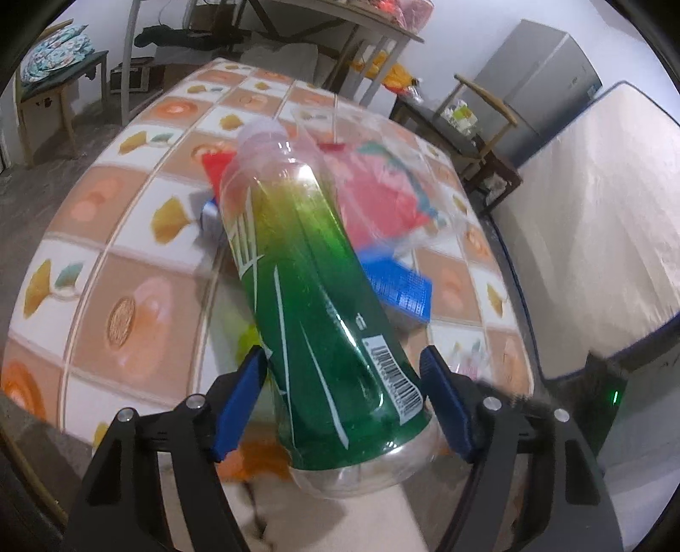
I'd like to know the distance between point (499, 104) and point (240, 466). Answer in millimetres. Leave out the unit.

1559

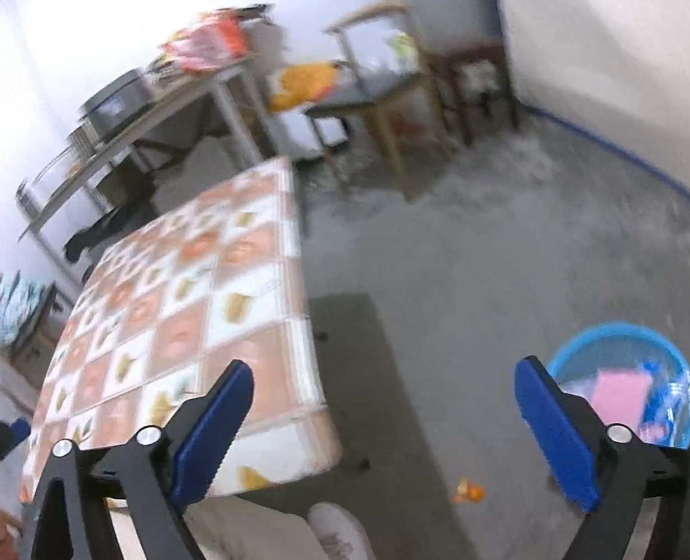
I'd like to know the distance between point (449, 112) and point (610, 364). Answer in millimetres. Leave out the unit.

1308

